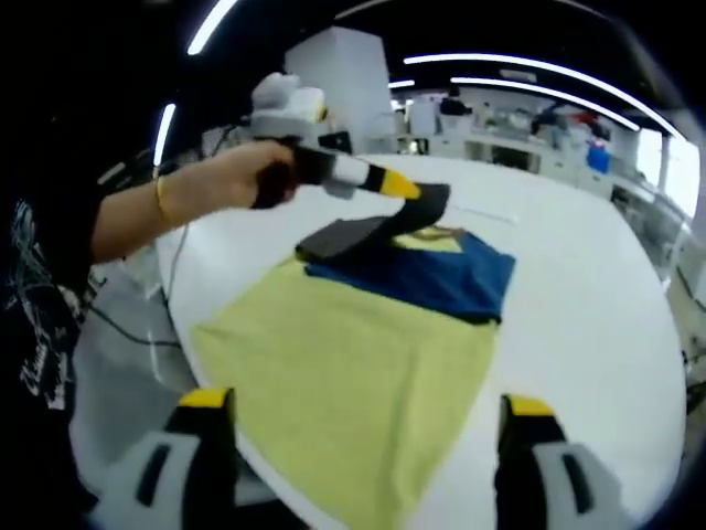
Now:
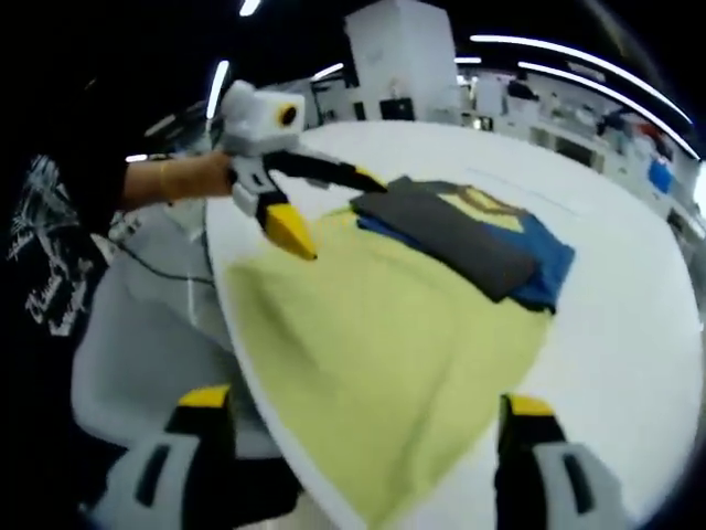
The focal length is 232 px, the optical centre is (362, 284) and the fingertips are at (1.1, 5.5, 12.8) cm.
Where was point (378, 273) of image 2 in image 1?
[331, 316]
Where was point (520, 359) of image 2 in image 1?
[472, 373]
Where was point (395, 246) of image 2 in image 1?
[343, 289]
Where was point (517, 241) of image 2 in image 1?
[457, 261]
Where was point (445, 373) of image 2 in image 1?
[405, 398]
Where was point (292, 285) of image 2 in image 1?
[255, 338]
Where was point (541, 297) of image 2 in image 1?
[485, 310]
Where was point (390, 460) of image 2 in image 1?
[373, 480]
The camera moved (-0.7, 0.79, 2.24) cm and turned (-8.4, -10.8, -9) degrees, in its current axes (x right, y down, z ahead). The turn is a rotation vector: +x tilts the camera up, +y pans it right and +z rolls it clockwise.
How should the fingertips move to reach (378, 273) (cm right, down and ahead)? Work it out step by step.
Match in image 1: (331, 316)
Lens distortion: small
With the camera's turn undone = (331, 316) rotated by (8.4, 10.8, 9) degrees = (373, 280)
Parallax in y = 280 − 273 = 7 px, too small to triangulate
Depth by eye ≈ 26.8 cm
Right of the camera = (x − centre x) × depth ÷ focal length = (378 − 362) × 26.8 ÷ 232 = 1.8 cm
Down from the camera = (y − centre y) × depth ÷ focal length = (273 − 284) × 26.8 ÷ 232 = -1.3 cm
Offset = (right, down, depth) − fingertips = (1.8, -1.3, 26.8) − (1.1, 5.5, 12.8) = (0.7, -6.8, 14.0) cm
Between the fingers? no
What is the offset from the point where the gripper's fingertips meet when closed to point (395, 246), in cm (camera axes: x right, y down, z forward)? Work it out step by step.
Match in image 1: (343, 289)
Lens distortion: small
With the camera's turn undone = (343, 289) rotated by (8.4, 10.8, 9) degrees = (389, 255)
Parallax in y = 255 − 246 = 9 px, too small to triangulate
Depth by eye ≈ 29.8 cm
Right of the camera = (x − centre x) × depth ÷ focal length = (395 − 362) × 29.8 ÷ 232 = 4.2 cm
Down from the camera = (y − centre y) × depth ÷ focal length = (246 − 284) × 29.8 ÷ 232 = -4.9 cm
Offset = (right, down, depth) − fingertips = (4.2, -4.9, 29.8) − (1.1, 5.5, 12.8) = (3.1, -10.4, 17.0) cm
Between the fingers? no
